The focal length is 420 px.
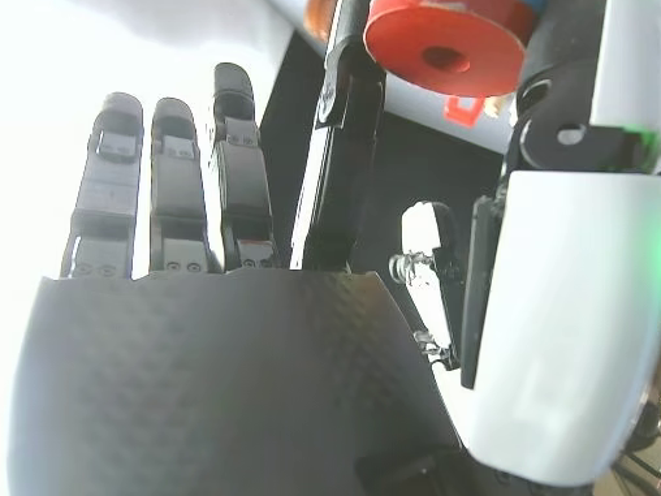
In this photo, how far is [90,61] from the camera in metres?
0.26

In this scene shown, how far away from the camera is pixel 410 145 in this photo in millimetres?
610

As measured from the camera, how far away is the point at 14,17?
0.22 meters

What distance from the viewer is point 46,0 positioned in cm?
22.7

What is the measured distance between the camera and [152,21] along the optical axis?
0.938ft

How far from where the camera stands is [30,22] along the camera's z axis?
0.738 feet
